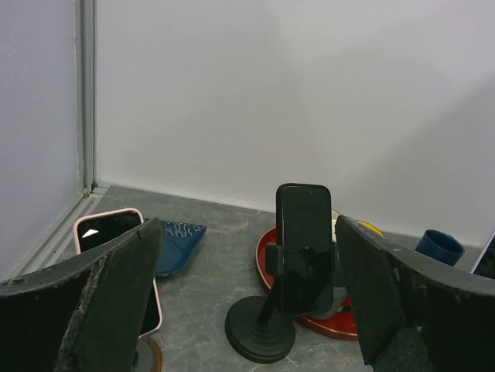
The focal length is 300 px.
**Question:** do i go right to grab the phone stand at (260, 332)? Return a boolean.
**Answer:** true

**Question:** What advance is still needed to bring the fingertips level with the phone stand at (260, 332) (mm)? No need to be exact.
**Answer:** Along the tool axis, the phone stand at (260, 332) sits beyond the tool tip by 41 millimetres.

